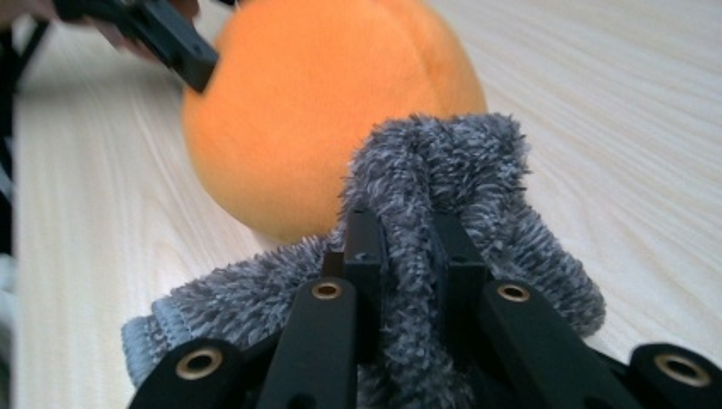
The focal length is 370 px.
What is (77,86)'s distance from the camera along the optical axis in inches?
11.73

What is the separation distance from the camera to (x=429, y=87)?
4.67 inches

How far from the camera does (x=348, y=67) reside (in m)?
0.134

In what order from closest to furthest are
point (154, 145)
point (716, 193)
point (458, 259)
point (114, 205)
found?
point (458, 259) < point (716, 193) < point (114, 205) < point (154, 145)

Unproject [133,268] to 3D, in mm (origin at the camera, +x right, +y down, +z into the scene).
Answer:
(-111, 31, 181)

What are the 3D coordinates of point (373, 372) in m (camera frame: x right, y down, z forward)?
(0.003, 0.035, 0.076)

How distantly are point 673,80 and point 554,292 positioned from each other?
22.3cm

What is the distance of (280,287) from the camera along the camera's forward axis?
8.7 cm

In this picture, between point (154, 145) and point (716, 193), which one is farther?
point (154, 145)

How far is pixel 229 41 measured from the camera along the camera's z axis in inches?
6.02

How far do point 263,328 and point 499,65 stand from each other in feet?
0.808

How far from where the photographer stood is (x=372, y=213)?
0.297 ft

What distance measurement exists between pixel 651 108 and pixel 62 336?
0.328m

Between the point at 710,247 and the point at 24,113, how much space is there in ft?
1.416

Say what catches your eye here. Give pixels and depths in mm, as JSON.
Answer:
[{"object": "ball", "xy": [315, 94], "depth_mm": 136}]

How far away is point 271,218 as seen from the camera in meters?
0.144

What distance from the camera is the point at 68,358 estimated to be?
6.09 inches

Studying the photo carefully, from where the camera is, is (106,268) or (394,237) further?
(106,268)
